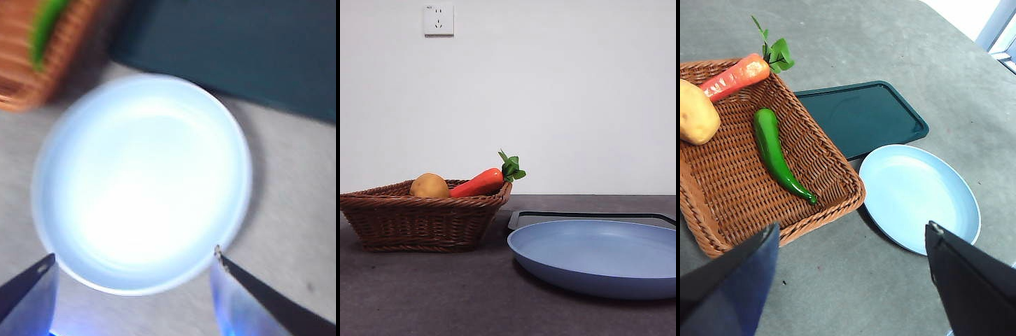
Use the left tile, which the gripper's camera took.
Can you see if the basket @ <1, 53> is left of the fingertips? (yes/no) Yes
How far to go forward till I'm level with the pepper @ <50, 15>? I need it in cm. 32.7
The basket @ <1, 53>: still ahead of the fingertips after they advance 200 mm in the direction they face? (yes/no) Yes
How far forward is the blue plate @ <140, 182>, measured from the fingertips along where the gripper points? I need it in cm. 22.6
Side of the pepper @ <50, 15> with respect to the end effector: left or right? left
